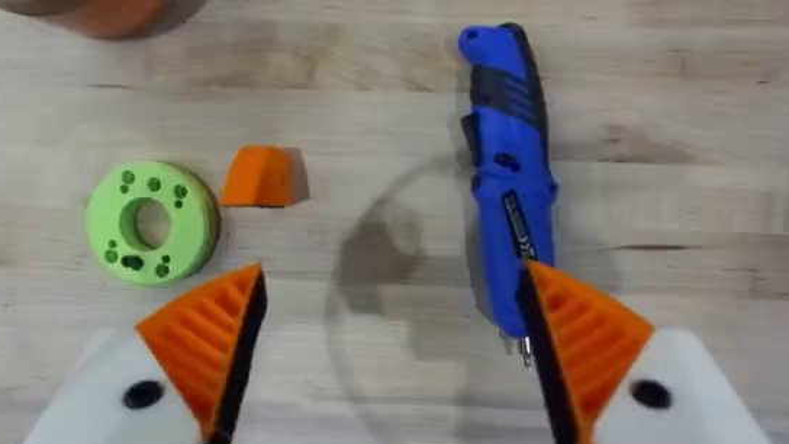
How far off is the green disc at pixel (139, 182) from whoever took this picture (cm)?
Looks like 37.0 cm.
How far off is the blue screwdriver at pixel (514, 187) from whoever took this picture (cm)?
Looks like 33.4 cm.
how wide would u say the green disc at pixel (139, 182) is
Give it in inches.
Around 3.6 in across.
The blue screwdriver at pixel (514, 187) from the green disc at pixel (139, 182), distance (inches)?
Around 10.0 in, point to point.
